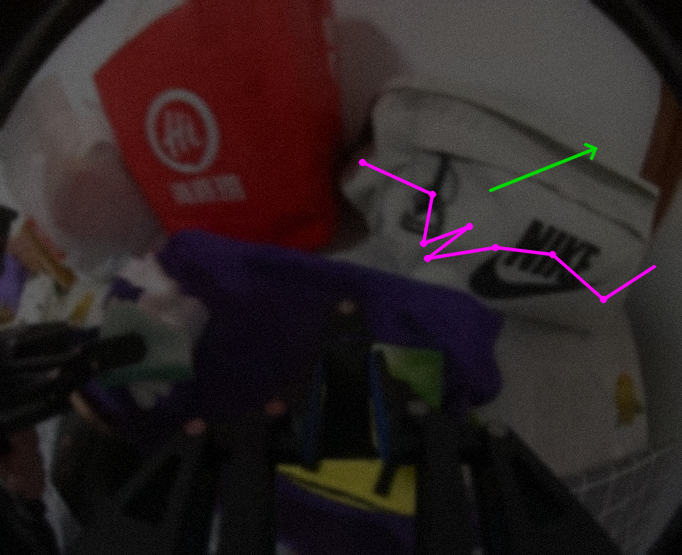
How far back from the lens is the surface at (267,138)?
16.6 cm
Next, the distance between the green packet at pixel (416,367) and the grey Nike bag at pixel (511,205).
13.4 cm
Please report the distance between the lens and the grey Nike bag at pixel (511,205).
15.3 cm
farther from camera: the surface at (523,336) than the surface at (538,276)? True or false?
True
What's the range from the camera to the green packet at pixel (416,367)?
17.1 cm
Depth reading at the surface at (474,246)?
17.5 cm
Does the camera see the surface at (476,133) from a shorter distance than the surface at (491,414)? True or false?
True
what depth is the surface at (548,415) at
15.7 cm
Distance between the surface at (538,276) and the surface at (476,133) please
11.8 cm
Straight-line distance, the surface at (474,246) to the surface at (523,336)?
10.9 cm
